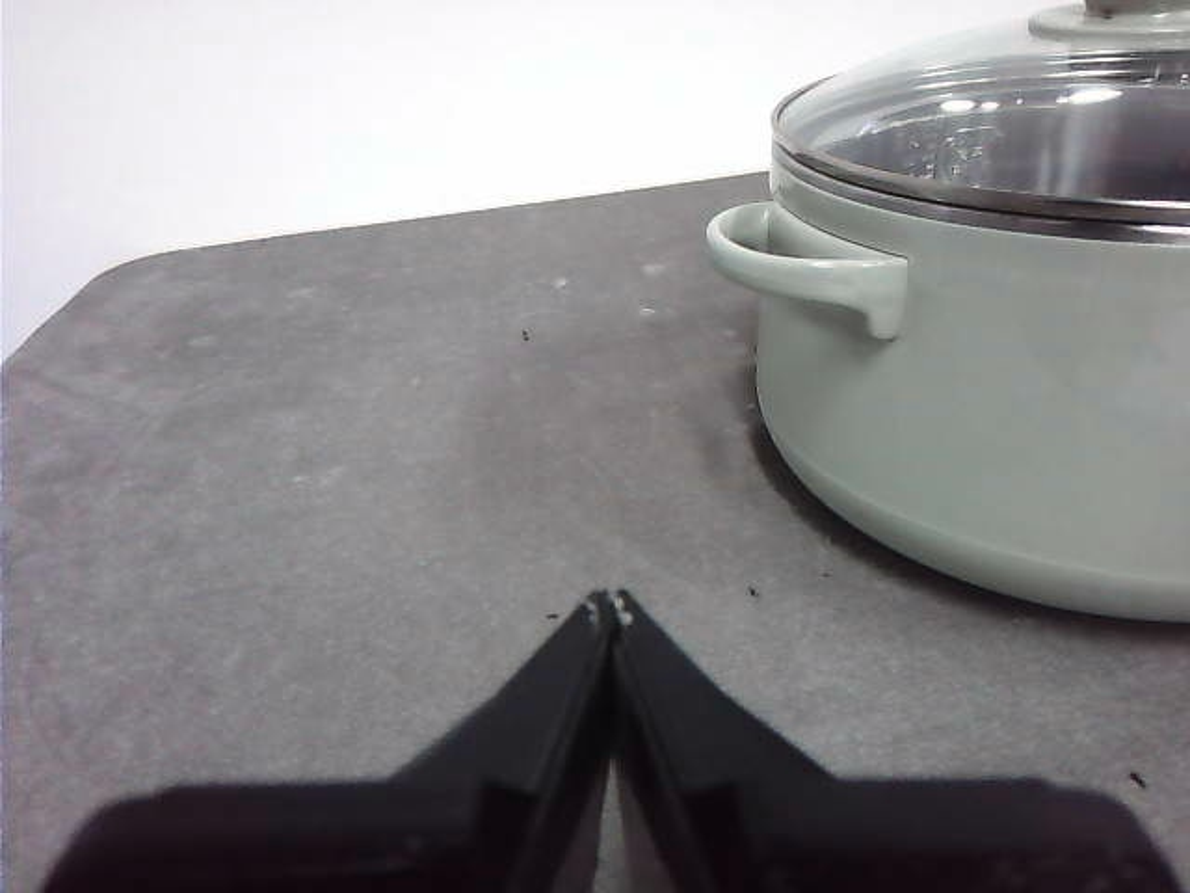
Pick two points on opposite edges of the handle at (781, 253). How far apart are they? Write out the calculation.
True span ~ 6.7 cm
Edges: (709, 224), (904, 303)
Span in the image = sqrt((904 - 709)**2 + (303 - 224)**2) = 210 px
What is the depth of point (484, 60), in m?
0.710
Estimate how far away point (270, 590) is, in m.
0.335
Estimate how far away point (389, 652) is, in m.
0.300
